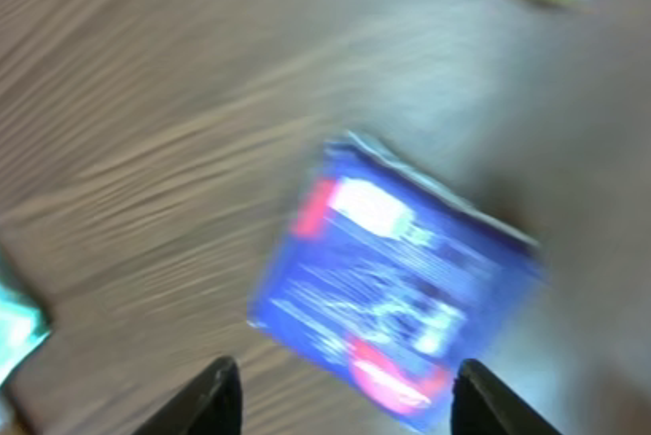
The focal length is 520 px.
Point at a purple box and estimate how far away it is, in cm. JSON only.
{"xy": [403, 273], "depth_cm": 26.7}
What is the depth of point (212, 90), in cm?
34.6
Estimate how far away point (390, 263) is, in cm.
26.7
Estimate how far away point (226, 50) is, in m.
0.340
